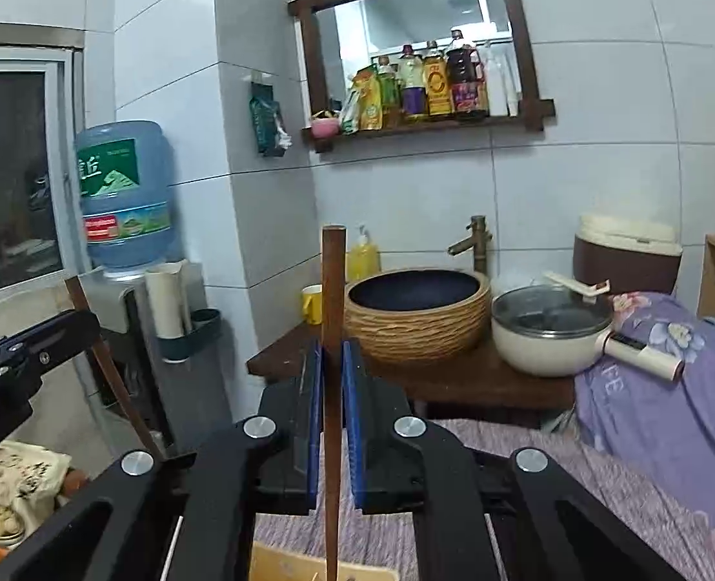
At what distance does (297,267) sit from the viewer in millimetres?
1216

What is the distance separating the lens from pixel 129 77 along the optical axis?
0.974 meters

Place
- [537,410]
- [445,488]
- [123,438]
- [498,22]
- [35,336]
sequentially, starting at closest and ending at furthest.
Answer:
[445,488], [35,336], [537,410], [498,22], [123,438]

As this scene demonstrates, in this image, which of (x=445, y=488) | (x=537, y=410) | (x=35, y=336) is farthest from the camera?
(x=537, y=410)

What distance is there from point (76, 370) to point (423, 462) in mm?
1269

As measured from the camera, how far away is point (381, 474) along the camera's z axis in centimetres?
7.5

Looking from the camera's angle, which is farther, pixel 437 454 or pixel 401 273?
pixel 401 273

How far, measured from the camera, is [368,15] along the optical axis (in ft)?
3.396

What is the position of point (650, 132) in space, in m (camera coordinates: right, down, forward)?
(0.843, -0.409, 0.829)

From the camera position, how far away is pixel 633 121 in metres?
0.841

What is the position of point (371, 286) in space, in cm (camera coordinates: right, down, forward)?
(3.8, -1.0, 110.0)

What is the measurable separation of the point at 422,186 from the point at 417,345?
53.0cm

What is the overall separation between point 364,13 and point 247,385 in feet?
3.969

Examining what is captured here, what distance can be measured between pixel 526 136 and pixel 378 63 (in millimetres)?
471

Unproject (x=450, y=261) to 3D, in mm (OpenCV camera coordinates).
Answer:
(284, -84, 1187)

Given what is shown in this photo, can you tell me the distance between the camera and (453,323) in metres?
0.836

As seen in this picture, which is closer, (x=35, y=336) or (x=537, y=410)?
(x=35, y=336)

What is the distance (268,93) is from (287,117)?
12.9cm

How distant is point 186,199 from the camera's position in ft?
3.291

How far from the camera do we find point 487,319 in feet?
2.984

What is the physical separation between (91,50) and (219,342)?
1.053 metres

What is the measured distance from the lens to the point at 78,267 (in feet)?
3.321

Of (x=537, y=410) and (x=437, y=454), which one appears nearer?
(x=437, y=454)
